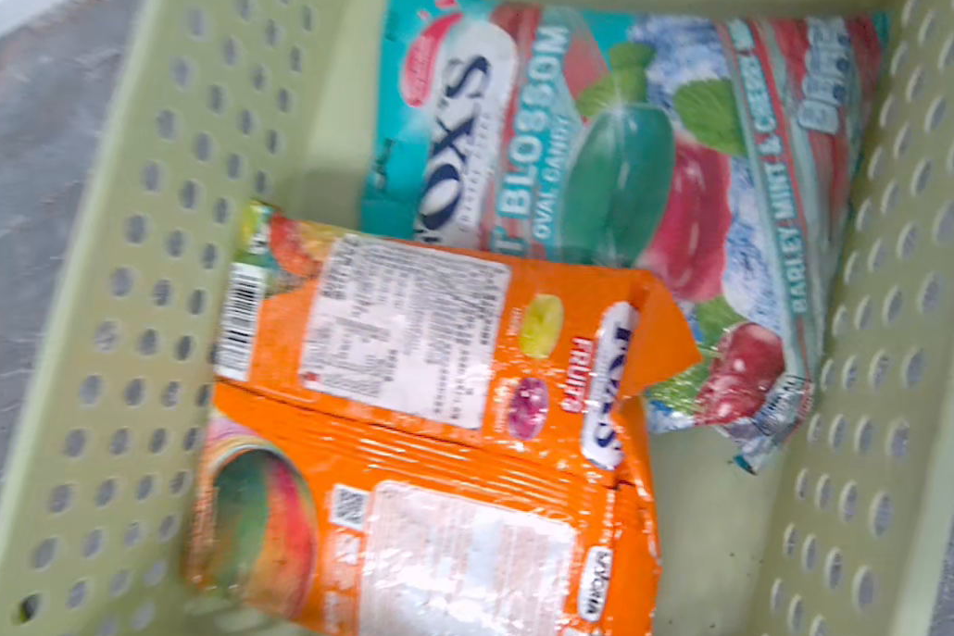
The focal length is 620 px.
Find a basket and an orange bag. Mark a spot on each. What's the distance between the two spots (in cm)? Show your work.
Basket: at (51, 380), depth ≈ 16.9 cm
Orange bag: at (426, 523), depth ≈ 19.2 cm
Difference across the image ≈ 10.9 cm
Depth difference = 19.2 - 16.9 = 2.3 cm
Total distance = sqrt(difference across the image^2 + depth difference^2) = sqrt(10.9^2 + 2.3^2) = 11.1 cm
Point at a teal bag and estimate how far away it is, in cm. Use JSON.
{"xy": [630, 130], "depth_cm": 19.3}
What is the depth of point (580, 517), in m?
0.181
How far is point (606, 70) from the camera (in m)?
0.199
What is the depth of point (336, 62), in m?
0.242
